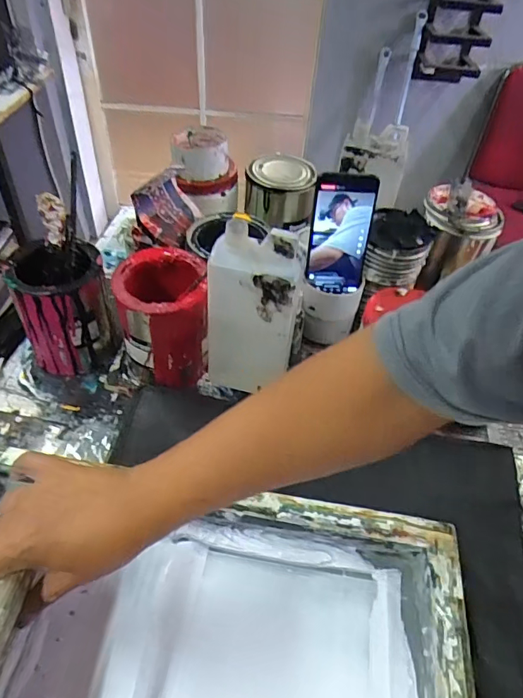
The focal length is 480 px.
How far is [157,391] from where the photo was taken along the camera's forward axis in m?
0.578

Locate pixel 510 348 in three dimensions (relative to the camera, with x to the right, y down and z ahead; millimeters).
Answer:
(135, -1, 260)

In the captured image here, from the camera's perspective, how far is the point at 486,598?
0.452 m

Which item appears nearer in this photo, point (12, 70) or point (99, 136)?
point (12, 70)

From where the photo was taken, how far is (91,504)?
13.82 inches

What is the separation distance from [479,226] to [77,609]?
0.681 meters

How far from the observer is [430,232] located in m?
0.645

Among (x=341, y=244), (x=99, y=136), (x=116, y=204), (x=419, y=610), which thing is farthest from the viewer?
(x=116, y=204)

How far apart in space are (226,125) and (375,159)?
5.090ft

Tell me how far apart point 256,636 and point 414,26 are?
74.13 inches

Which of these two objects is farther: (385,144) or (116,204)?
(116,204)

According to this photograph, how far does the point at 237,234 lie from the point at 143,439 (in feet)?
0.857

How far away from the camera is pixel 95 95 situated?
1.970 metres

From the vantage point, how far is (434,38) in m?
1.582

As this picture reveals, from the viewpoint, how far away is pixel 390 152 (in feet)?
2.314

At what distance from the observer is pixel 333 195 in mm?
583

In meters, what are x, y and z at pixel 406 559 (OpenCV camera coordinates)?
(0.149, 0.215, 0.490)

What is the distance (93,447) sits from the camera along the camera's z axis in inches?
22.23

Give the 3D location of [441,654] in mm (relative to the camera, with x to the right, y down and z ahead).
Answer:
(151, 257, 403)

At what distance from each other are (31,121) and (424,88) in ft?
4.453

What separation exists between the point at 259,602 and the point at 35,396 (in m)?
0.371

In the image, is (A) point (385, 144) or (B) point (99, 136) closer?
(A) point (385, 144)

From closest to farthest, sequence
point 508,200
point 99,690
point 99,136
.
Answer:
point 99,690
point 508,200
point 99,136
